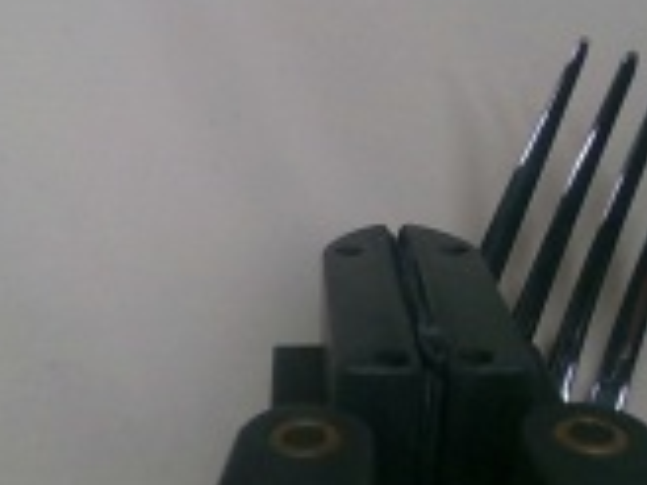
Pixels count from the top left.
**Question:** How far away does point x=80, y=325 sit from the point where this was shot? Tell me briefly.
**Answer:** The camera is 11.6 cm from point x=80, y=325.

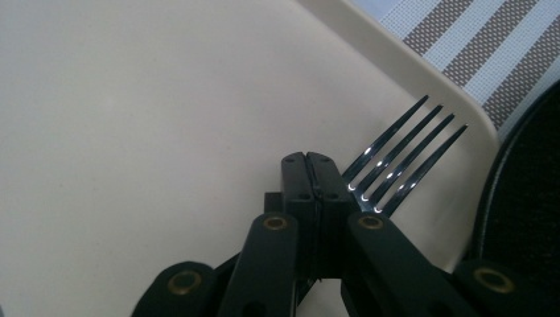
**Question:** How far away does point x=50, y=123 sit from the point where this was shot? Tell me briefly.
**Answer:** The camera is 11.8 cm from point x=50, y=123.

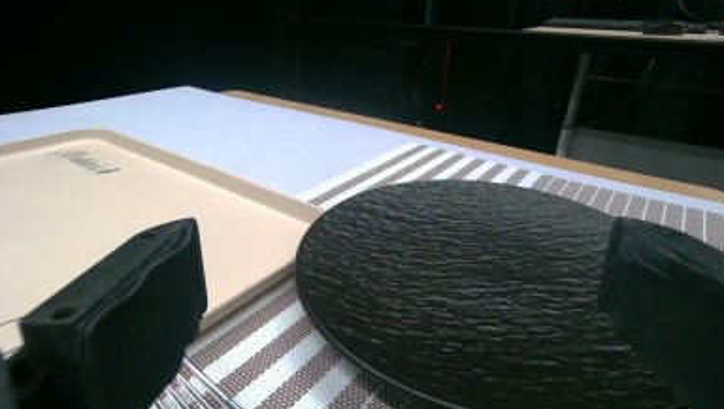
**Question:** How far away does the plate at x=474, y=281 sit from the point where this was shot? Tell me briefly.
**Answer:** The camera is 22.8 cm from the plate at x=474, y=281.

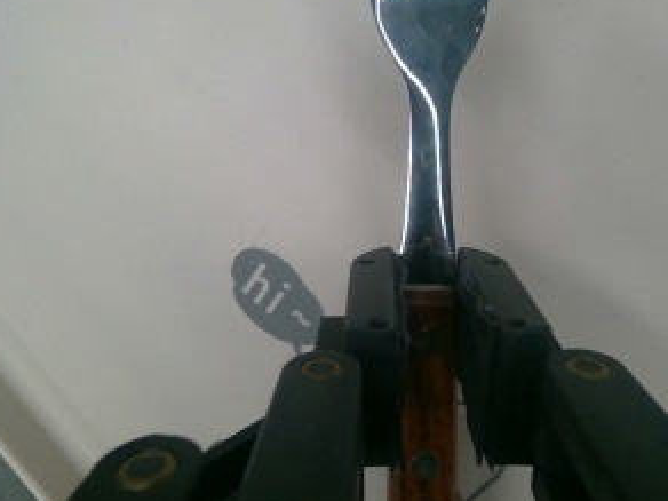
**Question:** How far away does point x=497, y=296 sit from the point where this was shot? Tell me briefly.
**Answer:** The camera is 8.1 cm from point x=497, y=296.

